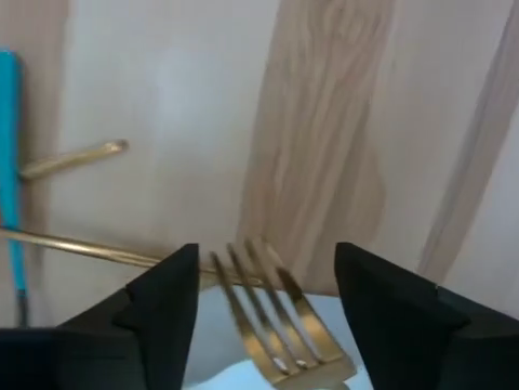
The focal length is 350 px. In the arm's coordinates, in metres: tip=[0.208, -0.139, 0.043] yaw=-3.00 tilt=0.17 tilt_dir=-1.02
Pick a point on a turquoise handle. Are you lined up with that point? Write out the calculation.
Turquoise handle: pixel (0, 130)
Where the gripper would land: (266, 218)
Gap right in the image ≈ -0.116 m
Gap up in the image ≈ 0.041 m
Image right, in the arm's axes = (cos(yaw), sin(yaw)) = (cos(-3.00), sin(-3.00)) = (-0.990, -0.141)
Image up, in the arm's axes = (-sin(yaw), cos(yaw)) = (0.141, -0.990)
Move = gap right × image right + gap up × image up = -0.116 × (-0.990, -0.141) + 0.041 × (0.141, -0.990) = (0.121, -0.024) m
Goal = tip + move = (0.208, -0.139) + (0.121, -0.024) = (0.329, -0.163) m
Length of the move = √(0.121² + (-0.024)²) = 0.123 m
Lined up (within 0.02 m)? 0.123 ≥ 0.02, so no
